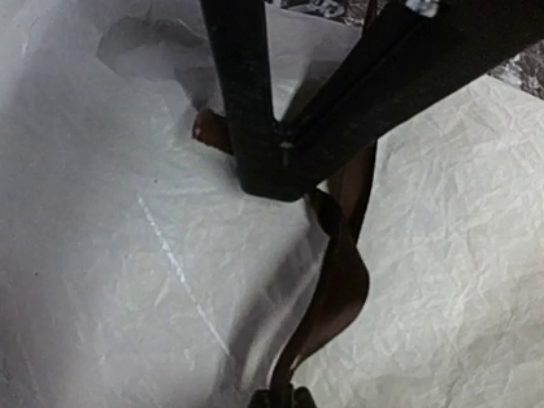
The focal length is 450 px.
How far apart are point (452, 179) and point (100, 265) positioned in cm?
9.8

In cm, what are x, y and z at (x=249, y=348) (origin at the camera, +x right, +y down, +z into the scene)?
(-0.6, 3.7, 10.9)

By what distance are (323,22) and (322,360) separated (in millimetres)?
104

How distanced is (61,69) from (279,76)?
0.246ft

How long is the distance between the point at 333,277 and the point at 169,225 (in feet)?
0.149

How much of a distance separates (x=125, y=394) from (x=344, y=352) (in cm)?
5.8

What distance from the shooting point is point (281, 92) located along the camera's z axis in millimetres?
128

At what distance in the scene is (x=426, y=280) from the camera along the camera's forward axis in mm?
107

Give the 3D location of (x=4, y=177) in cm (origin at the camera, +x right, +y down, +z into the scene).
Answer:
(-8.7, -0.7, 12.7)

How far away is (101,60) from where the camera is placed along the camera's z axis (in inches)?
5.31

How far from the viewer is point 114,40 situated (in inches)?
5.38

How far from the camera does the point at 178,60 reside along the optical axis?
0.434ft

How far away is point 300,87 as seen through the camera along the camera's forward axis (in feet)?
0.423

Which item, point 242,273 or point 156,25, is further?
point 156,25

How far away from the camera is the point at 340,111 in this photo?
9.0cm

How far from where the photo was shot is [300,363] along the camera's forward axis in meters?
0.104

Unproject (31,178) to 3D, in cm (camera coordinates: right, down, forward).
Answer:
(-7.5, -0.7, 12.6)

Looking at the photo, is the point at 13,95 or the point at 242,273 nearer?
the point at 242,273

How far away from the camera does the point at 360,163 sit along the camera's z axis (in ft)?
0.373

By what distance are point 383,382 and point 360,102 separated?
6.7 centimetres

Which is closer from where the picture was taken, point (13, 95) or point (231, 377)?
point (231, 377)
